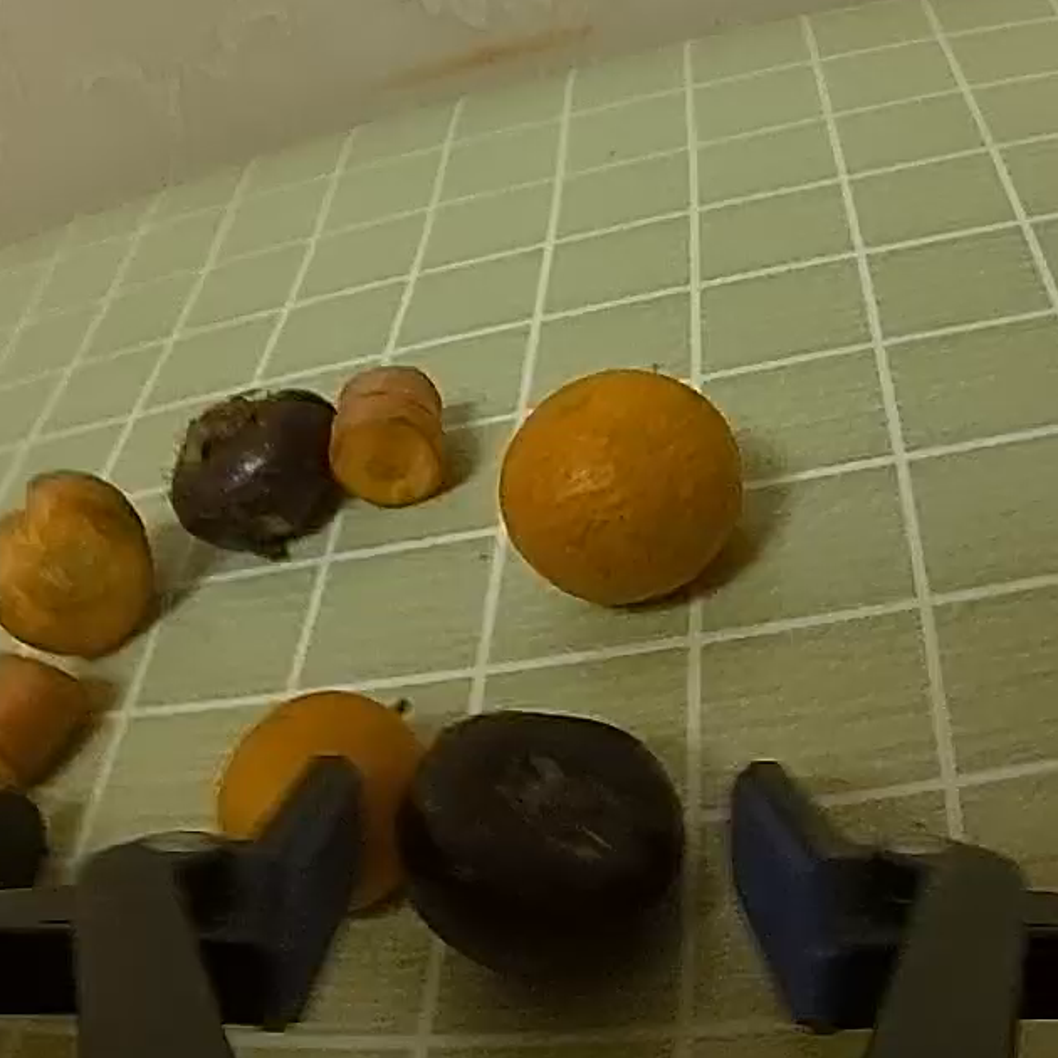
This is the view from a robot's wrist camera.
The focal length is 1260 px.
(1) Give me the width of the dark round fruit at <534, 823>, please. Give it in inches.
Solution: 1.2 inches.
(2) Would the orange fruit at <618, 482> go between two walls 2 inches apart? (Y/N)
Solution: Y.
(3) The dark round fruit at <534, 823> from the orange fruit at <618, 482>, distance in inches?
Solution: 2.9 inches.
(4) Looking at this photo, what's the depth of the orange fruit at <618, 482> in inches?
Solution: 7.7 inches.
